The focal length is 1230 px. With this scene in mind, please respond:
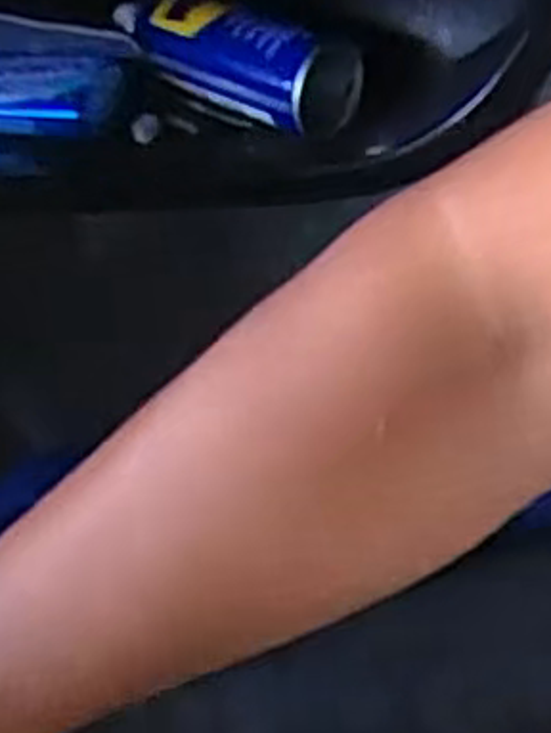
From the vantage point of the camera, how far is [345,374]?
31.0 centimetres

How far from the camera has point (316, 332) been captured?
32.0cm

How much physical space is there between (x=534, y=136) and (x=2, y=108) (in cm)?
32.6

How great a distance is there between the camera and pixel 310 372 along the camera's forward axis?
315mm

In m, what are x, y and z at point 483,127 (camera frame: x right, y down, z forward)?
(0.082, -0.094, 0.481)

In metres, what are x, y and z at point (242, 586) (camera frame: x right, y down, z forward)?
(-0.009, 0.059, 0.333)

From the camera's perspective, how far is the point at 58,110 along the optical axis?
1.816 ft

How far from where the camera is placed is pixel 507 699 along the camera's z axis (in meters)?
0.722

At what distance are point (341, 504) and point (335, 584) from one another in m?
0.032

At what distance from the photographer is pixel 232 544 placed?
32.6cm

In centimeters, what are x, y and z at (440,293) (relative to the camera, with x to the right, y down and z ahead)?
(4.1, -1.8, 29.9)

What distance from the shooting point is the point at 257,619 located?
0.346 metres

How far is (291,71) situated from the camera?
0.515m

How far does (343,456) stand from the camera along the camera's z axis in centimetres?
31.7
